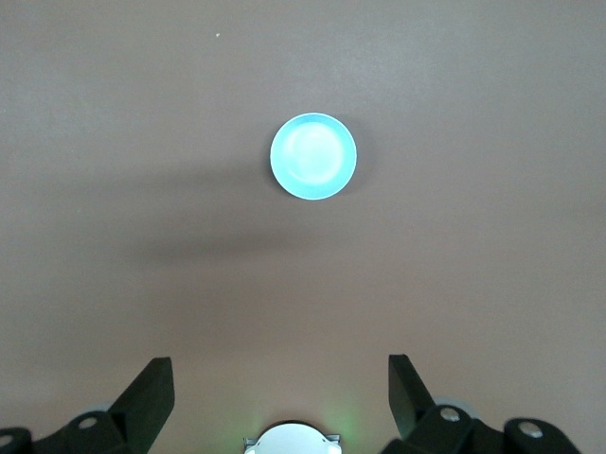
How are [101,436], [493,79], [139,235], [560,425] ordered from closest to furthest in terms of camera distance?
[101,436] → [493,79] → [139,235] → [560,425]

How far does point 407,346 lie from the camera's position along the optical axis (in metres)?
0.654

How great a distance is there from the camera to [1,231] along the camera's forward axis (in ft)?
1.953

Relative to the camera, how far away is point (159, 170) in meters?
0.565

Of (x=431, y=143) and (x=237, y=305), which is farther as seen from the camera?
(x=237, y=305)

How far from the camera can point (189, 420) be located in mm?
707

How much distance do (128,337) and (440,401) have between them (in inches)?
23.20

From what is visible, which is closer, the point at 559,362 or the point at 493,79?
the point at 493,79

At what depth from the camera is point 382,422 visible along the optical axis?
704mm

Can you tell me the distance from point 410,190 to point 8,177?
629 millimetres

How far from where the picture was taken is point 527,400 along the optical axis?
68.9cm

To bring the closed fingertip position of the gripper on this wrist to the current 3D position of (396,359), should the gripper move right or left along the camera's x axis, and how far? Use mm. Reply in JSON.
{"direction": "right", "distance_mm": 47}

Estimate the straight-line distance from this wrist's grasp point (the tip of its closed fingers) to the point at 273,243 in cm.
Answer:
43.9

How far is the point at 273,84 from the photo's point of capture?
1.733ft

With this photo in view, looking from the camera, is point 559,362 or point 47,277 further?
point 559,362

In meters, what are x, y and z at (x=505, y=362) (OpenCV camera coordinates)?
(0.365, 0.246, 0.664)

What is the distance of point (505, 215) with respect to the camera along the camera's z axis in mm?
582

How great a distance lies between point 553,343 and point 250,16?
0.739 m

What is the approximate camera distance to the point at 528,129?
0.543 m

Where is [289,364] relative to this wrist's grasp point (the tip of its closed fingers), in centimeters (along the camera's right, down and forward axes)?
(-1.9, 18.9, 50.3)

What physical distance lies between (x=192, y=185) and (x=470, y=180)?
1.417 ft

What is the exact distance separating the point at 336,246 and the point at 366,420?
0.364 metres

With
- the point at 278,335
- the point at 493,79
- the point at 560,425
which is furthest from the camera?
the point at 560,425

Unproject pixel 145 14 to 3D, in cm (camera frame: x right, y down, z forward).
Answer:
(-22.1, -29.6, 50.2)

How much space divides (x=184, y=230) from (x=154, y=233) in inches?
1.93

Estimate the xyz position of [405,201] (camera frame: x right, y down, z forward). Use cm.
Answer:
(15.8, -4.2, 57.8)

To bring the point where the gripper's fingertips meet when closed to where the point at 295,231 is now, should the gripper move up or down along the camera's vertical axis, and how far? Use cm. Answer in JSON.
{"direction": "up", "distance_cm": 5.5}
